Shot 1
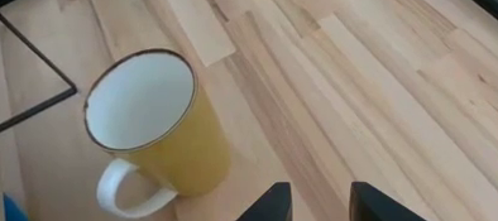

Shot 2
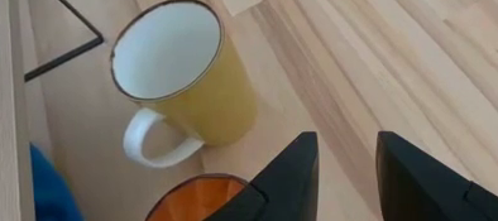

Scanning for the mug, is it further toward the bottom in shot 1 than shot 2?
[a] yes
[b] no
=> a
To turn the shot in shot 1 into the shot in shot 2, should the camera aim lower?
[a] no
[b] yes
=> b
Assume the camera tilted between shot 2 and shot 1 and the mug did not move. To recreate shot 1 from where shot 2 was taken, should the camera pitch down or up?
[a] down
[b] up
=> b
